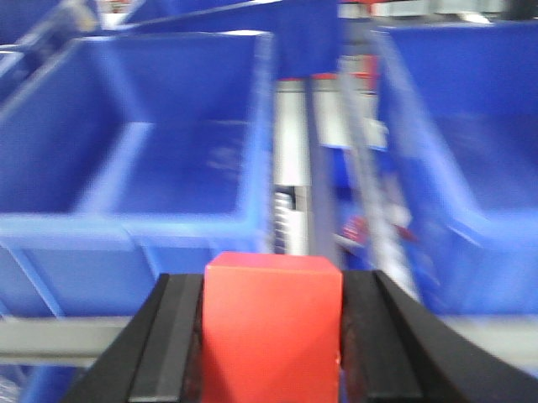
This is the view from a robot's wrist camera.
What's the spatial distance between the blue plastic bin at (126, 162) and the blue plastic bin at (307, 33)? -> 19.0 inches
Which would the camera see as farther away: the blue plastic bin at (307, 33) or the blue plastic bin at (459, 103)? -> The blue plastic bin at (307, 33)
